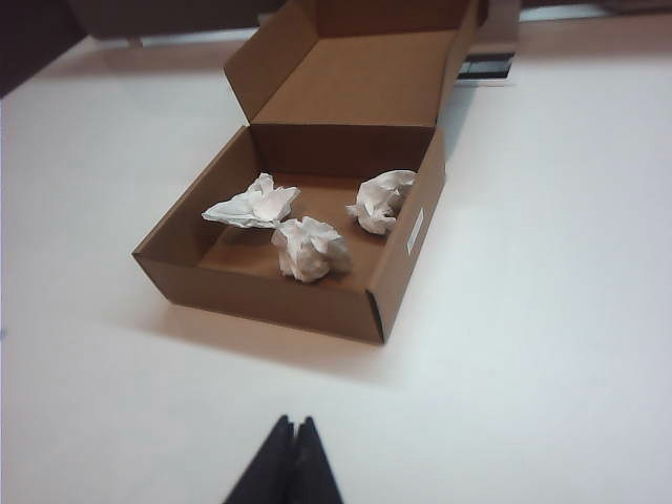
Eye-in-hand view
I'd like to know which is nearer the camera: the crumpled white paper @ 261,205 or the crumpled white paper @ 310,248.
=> crumpled white paper @ 310,248
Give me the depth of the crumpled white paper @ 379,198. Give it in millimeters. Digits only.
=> 404
